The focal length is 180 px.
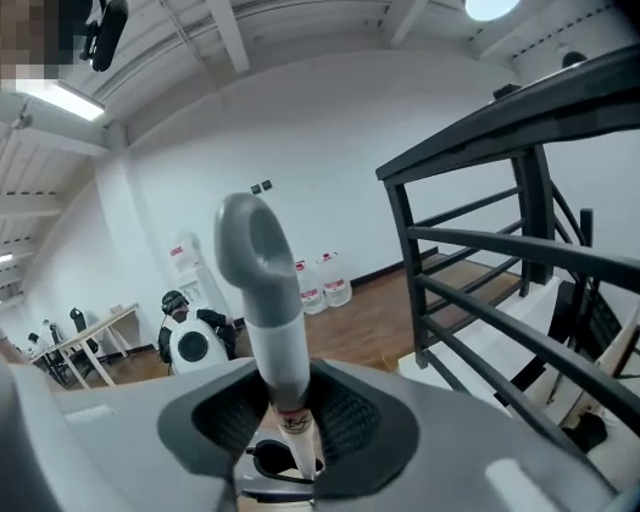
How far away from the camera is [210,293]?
174.3cm

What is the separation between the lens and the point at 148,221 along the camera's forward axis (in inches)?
63.30

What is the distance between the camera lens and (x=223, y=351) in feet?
3.14

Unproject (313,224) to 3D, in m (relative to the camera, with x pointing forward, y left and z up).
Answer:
(1.924, 0.061, 0.328)

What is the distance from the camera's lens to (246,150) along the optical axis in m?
1.70

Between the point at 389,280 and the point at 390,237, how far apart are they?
49.0 centimetres

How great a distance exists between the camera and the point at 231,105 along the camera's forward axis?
1545 mm

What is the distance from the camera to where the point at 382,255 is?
2076 millimetres

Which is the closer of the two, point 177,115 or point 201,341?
point 201,341

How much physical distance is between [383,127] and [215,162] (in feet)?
6.12

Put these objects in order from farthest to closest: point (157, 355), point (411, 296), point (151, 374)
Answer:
point (157, 355), point (151, 374), point (411, 296)

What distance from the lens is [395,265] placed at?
2.13 m

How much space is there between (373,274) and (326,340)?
103.6cm

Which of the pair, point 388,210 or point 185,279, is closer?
point 185,279

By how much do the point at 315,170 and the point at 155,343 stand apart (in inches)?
119.59

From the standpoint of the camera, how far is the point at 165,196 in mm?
1623

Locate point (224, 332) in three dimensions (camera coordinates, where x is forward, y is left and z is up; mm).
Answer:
(1339, 792, -645)

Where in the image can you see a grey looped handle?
[267, 315]
